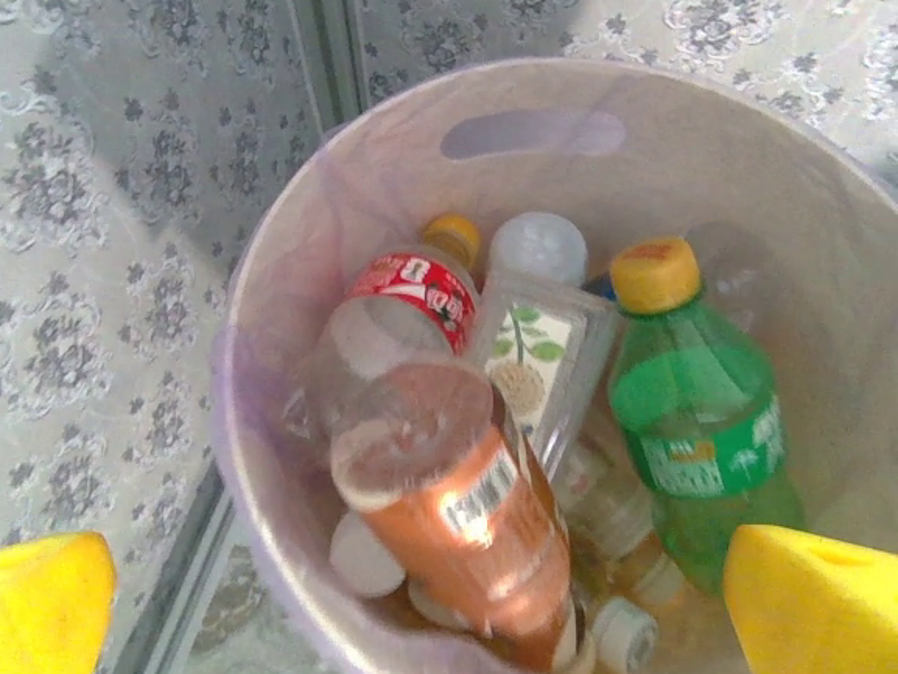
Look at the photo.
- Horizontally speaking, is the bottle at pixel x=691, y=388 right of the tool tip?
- Yes.
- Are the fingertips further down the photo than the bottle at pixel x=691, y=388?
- Yes.
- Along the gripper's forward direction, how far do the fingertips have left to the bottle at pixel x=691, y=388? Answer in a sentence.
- The approach-axis offset between the TCP and the bottle at pixel x=691, y=388 is 5.0 in.
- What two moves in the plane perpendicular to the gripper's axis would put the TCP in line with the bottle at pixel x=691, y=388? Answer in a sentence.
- The alignment correction needed for the bottle at pixel x=691, y=388 in the tool frame is 4.0 in right and 1.7 in down.
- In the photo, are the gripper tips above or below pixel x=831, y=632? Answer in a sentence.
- The gripper tips appear above pixel x=831, y=632 in the photo.
